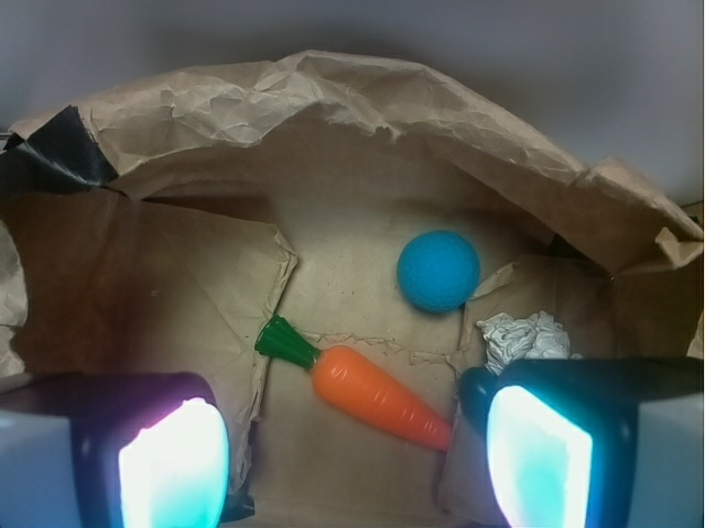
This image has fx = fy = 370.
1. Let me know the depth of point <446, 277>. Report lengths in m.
0.174
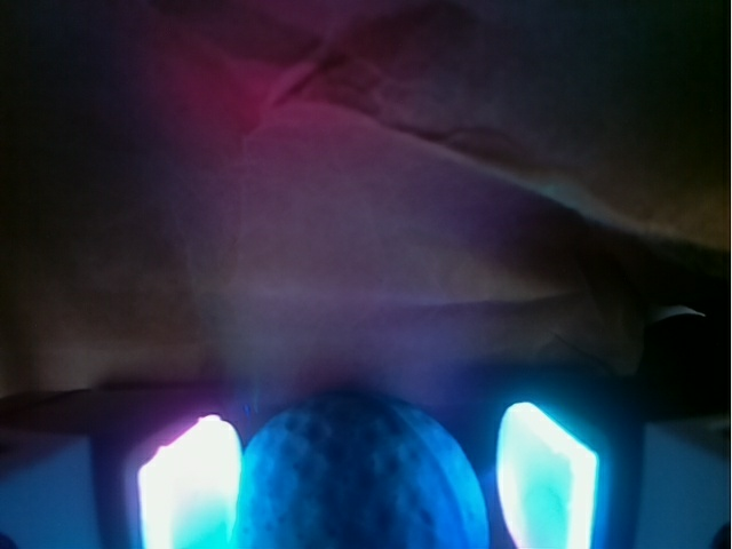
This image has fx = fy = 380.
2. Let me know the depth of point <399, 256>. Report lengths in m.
0.093
